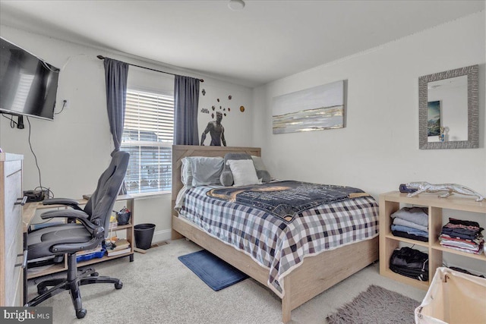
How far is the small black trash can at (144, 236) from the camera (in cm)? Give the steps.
Edges: (144, 223), (145, 250)
Actual size ≈ 33.7 cm
Size in the image = √((145 − 144)² + (250 − 223)²) = 27 px
Focal length ≈ 240 px
Distance = focal length × actual size ÷ size in the image = 240 × 33.7 ÷ 27 = 299.6 cm
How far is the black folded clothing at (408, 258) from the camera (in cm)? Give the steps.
Edges: (390, 256), (428, 261)
Actual size ≈ 35.9 cm
Size in the image = √((428 − 390)² + (261 − 256)²) = 38 px
Distance = focal length × actual size ÷ size in the image = 240 × 35.9 ÷ 38 = 226.7 cm
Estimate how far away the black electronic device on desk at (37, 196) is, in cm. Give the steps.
Edges: (23, 195), (48, 194)
Actual size ≈ 22.7 cm
Size in the image = √((48 − 23)² + (195 − 194)²) = 25 px
Distance = focal length × actual size ÷ size in the image = 240 × 22.7 ÷ 25 = 217.9 cm
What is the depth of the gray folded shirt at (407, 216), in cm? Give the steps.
Edges: (390, 216), (428, 219)
Actual size ≈ 36.1 cm
Size in the image = √((428 − 390)² + (219 − 216)²) = 38 px
Distance = focal length × actual size ÷ size in the image = 240 × 36.1 ÷ 38 = 228.0 cm
